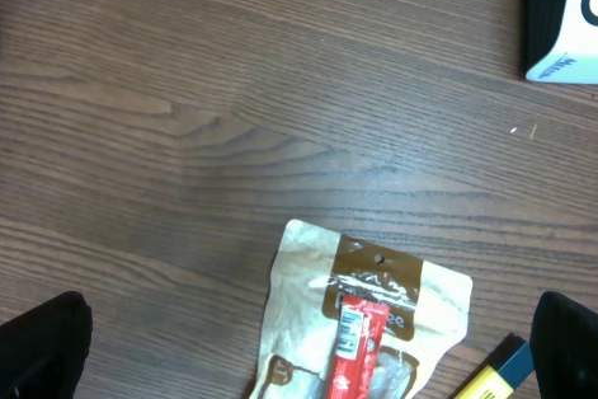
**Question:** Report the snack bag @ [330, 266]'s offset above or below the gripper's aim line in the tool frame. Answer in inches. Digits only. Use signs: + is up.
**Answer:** -5.2

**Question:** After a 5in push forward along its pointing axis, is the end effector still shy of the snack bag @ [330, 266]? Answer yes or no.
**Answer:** Yes.

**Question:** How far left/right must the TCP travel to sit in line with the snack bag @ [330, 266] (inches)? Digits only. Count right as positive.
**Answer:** +0.7

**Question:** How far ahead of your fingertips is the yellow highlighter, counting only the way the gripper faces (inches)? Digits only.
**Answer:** 5.5

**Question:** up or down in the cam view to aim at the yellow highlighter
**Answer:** down

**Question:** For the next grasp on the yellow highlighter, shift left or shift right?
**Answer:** right

